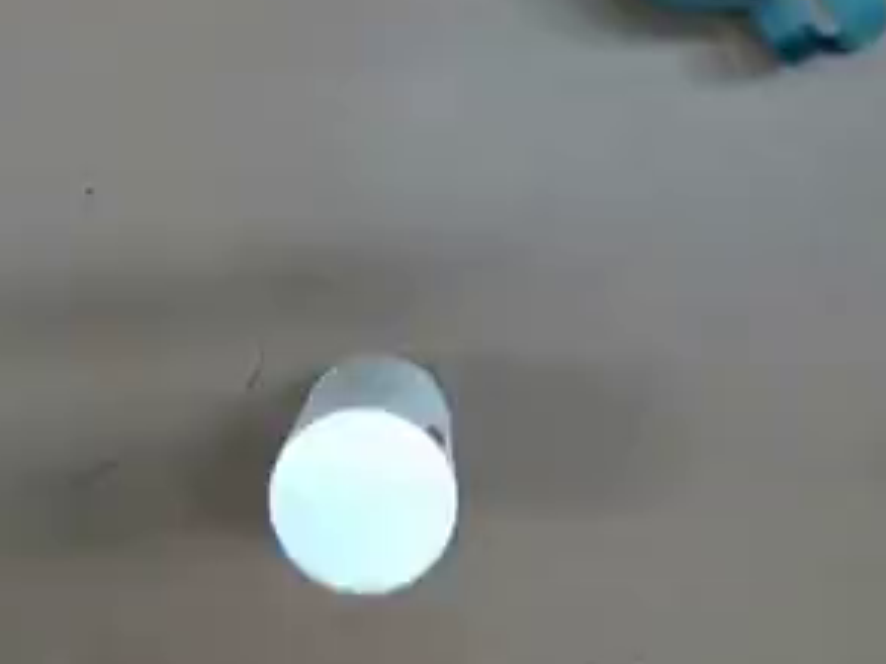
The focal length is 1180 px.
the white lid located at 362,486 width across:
6 centimetres.
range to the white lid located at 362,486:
35 centimetres.
